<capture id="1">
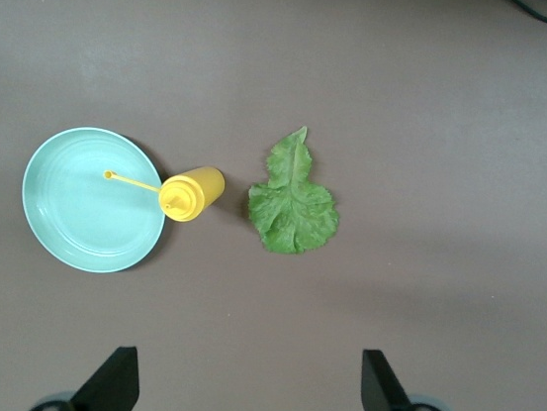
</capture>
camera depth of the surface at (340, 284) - 542 millimetres.
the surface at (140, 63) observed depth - 510 millimetres.
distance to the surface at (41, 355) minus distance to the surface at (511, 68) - 114 millimetres.
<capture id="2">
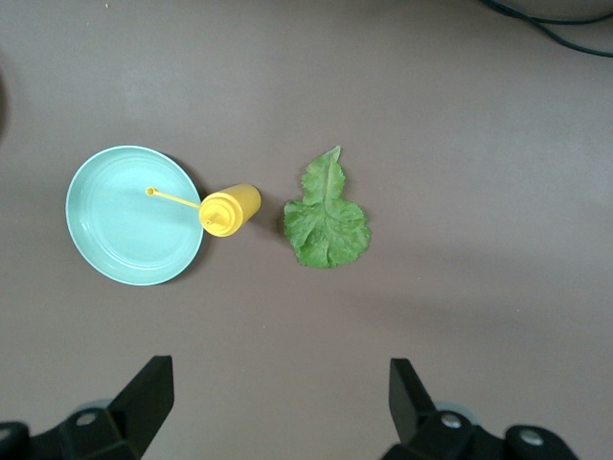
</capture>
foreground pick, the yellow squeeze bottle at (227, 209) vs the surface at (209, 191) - The yellow squeeze bottle at (227, 209).
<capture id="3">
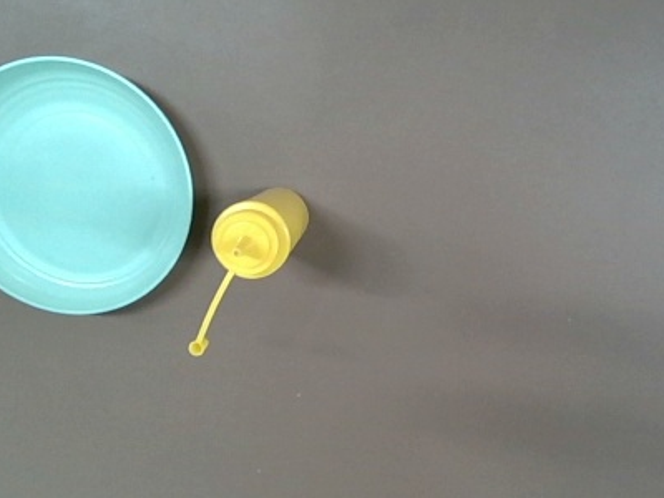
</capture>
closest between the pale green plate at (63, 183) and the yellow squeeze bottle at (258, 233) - The yellow squeeze bottle.
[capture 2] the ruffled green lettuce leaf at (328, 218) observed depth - 519 millimetres.
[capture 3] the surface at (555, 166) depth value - 508 millimetres.
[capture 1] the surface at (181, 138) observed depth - 523 millimetres.
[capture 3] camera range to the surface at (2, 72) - 508 millimetres.
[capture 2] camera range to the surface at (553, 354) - 551 millimetres.
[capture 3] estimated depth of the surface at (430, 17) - 497 millimetres.
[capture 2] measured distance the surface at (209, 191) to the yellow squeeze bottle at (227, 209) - 162 millimetres.
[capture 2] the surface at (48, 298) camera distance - 578 millimetres.
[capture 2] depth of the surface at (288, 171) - 520 millimetres.
